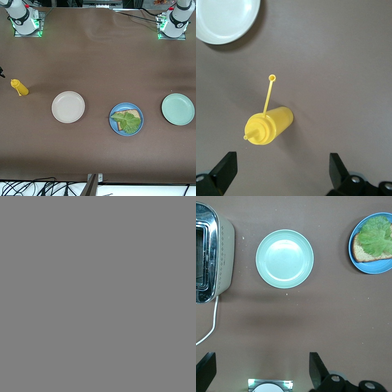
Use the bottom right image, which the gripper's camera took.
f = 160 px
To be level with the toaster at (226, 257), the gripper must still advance 12.3 inches.
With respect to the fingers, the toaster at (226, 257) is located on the left.
